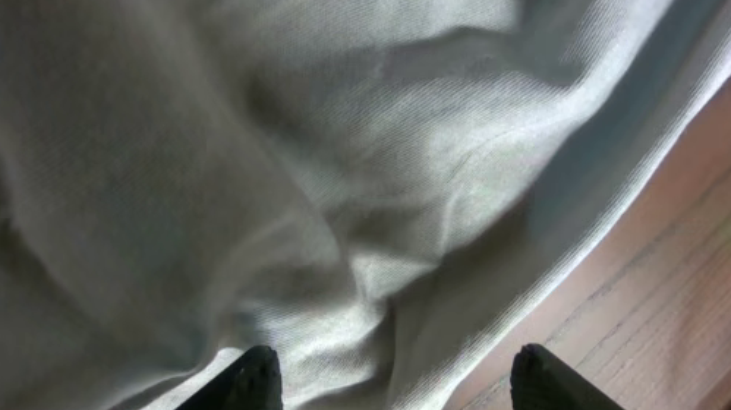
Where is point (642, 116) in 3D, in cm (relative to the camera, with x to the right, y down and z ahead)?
(7.2, -2.3, 11.9)

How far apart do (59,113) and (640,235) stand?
152mm

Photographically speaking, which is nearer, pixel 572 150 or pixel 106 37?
pixel 106 37

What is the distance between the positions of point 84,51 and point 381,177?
5.8cm

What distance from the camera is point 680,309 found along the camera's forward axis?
16.6cm

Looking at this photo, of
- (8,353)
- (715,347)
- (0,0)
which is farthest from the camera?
(715,347)

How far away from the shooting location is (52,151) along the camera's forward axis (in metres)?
0.08

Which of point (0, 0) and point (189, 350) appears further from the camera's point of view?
point (189, 350)

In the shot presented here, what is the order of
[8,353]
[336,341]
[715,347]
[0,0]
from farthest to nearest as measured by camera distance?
1. [715,347]
2. [336,341]
3. [8,353]
4. [0,0]

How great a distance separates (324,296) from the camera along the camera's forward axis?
0.11 m

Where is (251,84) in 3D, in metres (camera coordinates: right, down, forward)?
(-0.021, -0.023, 0.091)

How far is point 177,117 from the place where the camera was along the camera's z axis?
87 millimetres

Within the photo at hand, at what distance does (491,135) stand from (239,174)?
56 mm

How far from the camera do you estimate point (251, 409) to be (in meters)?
0.08

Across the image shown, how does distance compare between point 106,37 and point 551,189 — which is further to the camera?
point 551,189

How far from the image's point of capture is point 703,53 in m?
0.11

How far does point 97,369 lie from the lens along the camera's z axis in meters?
0.10

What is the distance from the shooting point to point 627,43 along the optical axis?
0.349ft

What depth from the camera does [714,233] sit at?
155 millimetres

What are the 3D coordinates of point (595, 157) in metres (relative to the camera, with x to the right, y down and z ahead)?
(0.061, -0.013, 0.122)

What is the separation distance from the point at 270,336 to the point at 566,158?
3.37 inches
